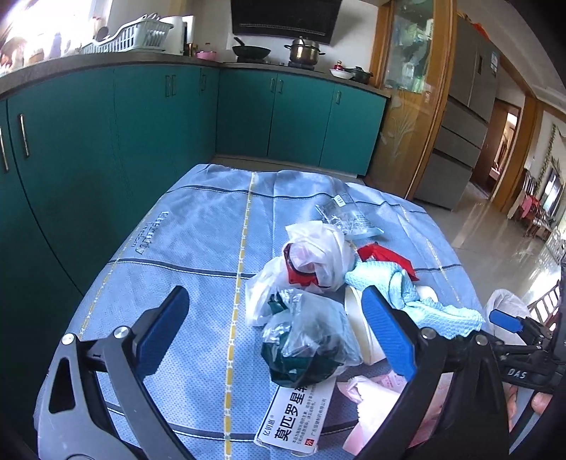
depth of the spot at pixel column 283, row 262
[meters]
0.197 meters
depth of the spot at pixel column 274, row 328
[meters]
0.130 meters
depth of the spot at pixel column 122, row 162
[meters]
0.586 meters
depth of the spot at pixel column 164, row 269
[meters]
0.220 meters
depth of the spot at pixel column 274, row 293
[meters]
0.177 meters
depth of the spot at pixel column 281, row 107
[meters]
1.448 meters
